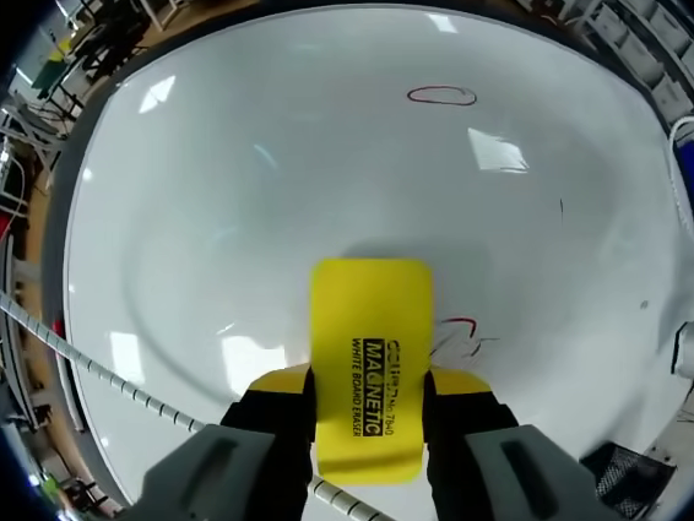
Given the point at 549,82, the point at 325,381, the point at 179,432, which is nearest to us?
the point at 325,381

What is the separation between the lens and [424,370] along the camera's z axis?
0.292ft

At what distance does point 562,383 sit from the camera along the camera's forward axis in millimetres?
111

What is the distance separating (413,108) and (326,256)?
0.110 meters

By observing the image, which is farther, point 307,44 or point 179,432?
point 307,44

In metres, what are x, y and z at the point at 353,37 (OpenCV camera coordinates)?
(0.000, -0.187, 0.157)

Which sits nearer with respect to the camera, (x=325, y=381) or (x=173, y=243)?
(x=325, y=381)

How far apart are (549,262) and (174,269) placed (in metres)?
0.233

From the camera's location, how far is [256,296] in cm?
13.1

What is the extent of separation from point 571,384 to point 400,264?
6.13 inches

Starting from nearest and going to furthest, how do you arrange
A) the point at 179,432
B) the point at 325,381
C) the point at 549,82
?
the point at 325,381 < the point at 179,432 < the point at 549,82

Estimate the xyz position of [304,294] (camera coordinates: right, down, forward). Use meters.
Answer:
(-0.022, 0.017, 0.130)

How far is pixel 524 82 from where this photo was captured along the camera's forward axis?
143mm

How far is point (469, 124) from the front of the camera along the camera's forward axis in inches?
5.46

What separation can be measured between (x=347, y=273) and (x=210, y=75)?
0.219 meters

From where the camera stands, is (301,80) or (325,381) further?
(301,80)

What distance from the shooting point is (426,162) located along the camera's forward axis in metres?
0.136

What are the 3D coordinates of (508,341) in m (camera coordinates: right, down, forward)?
(0.089, 0.046, 0.119)

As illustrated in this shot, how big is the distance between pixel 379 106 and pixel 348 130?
0.029 metres

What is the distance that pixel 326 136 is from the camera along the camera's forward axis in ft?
0.467

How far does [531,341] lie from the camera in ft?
0.385

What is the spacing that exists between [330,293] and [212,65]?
0.237 meters

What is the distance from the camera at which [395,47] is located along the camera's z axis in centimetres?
15.3
